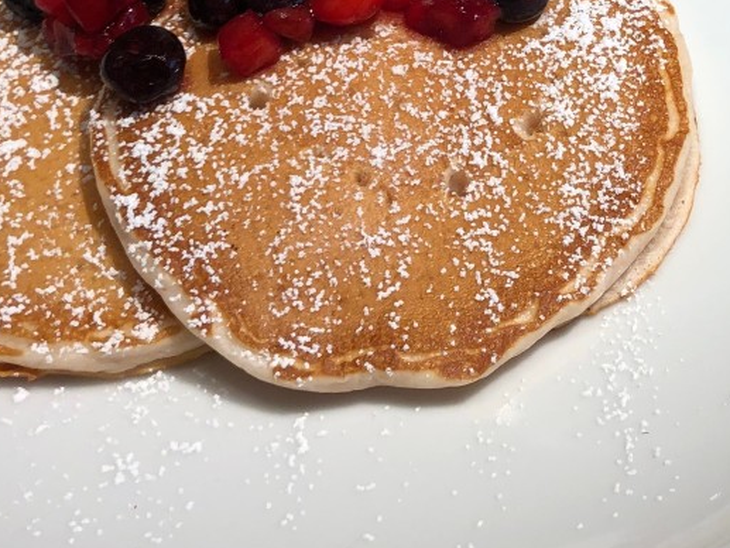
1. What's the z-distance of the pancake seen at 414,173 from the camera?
35.3 cm.
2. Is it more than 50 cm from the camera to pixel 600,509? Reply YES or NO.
NO.
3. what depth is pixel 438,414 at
32.9 cm.
